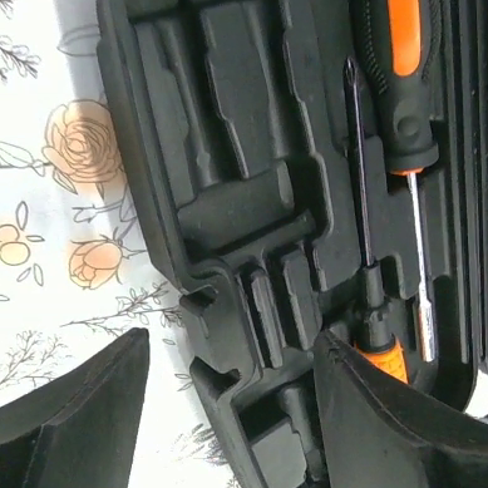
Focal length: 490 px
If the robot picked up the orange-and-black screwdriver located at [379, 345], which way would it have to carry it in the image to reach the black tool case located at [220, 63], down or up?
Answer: up
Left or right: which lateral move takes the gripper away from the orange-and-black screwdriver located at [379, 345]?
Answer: left
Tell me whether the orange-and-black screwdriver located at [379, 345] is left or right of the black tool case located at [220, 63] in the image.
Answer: right
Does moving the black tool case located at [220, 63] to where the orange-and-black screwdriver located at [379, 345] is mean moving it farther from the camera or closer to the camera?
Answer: farther
